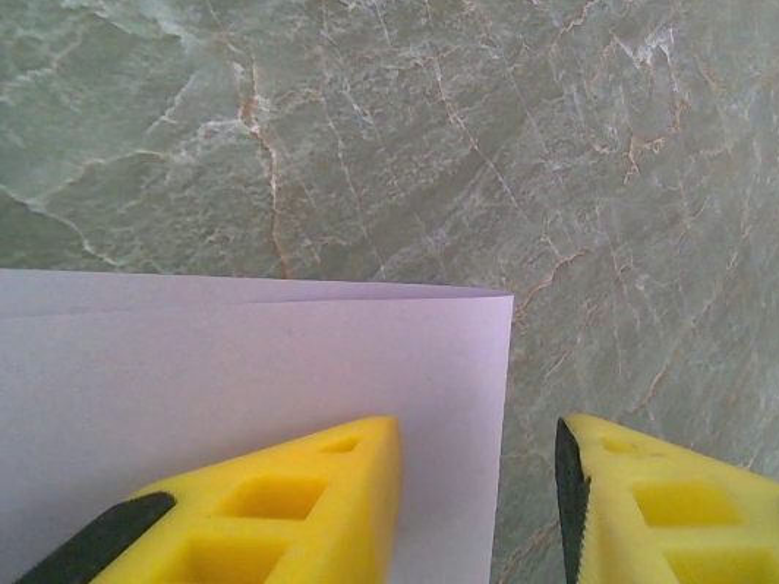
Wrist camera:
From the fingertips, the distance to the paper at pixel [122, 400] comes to 51 mm.
